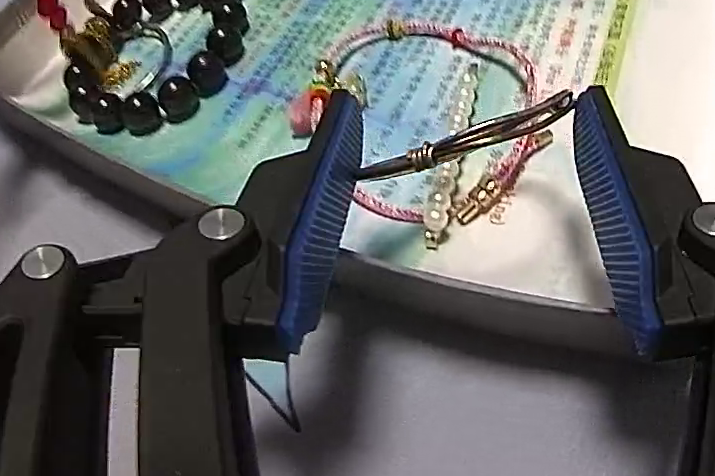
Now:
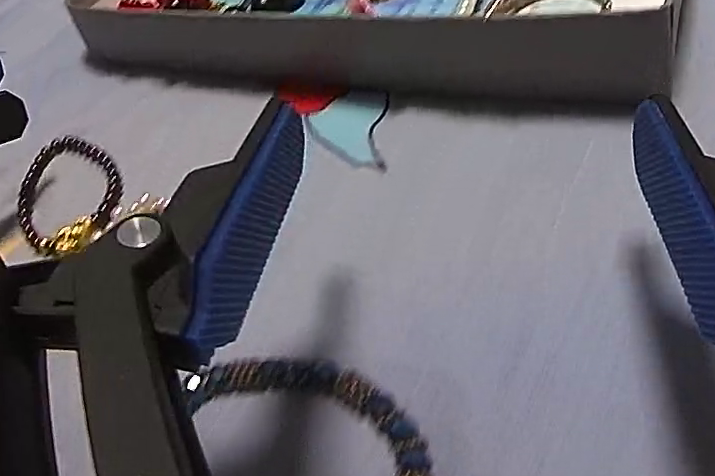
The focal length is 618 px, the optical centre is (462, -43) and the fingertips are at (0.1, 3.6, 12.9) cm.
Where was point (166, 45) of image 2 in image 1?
[57, 147]
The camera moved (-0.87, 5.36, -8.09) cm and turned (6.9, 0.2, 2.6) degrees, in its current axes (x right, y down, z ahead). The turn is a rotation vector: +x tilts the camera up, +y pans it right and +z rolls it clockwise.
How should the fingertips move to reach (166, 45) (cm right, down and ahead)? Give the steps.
Match in image 1: (57, 147)
Lens distortion: too large to triangulate
Estimated depth ≈ 24.4 cm
Right of the camera ≈ -12.9 cm
Down from the camera ≈ 3.8 cm
Offset = (right, down, depth) - fingertips = (-12.9, 3.8, 24.4) - (0.1, 3.6, 12.9) = (-13.0, 0.2, 11.5) cm
Would closing now pinch that exact spot? no
